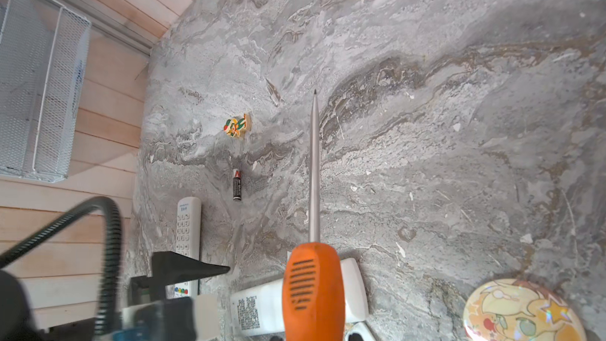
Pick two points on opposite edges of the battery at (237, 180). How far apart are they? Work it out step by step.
Real span ≈ 4.3 cm
Edge pixels: (237, 169), (237, 200)
Span in the image = 200 − 169 = 31 px
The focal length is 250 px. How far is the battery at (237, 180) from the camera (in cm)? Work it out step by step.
Depth = focal length × real span / span in the image = 250 × 4.3 / 31 = 34.7 cm
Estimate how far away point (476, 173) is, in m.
0.180
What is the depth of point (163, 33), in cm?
67.9
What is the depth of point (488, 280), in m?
0.169
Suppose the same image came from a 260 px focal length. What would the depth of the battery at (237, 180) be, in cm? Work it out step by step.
Depth = focal length × real span / span in the image = 260 × 4.3 / 31 = 36.1 cm
